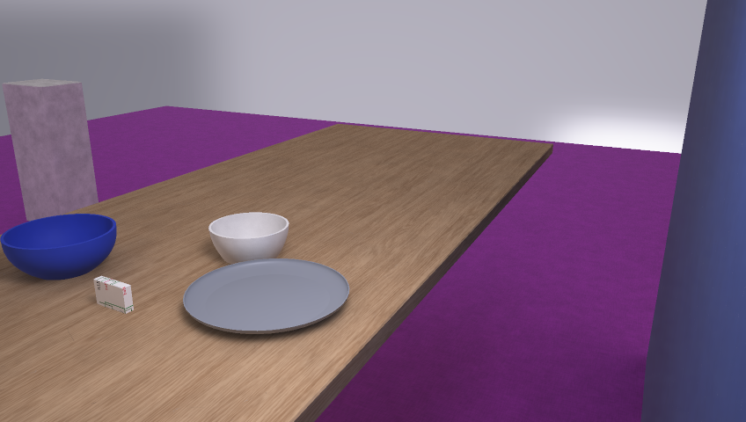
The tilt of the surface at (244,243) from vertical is 9 degrees.
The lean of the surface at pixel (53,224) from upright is 7 degrees.
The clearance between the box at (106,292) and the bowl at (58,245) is 7.2cm.
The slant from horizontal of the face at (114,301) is 90 degrees.
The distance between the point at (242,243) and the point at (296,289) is 12.0cm.
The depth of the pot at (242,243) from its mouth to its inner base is 5.0cm.
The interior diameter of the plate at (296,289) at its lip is 21.6cm.
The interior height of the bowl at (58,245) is 6.0cm.
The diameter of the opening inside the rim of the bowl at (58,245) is 14.6cm.
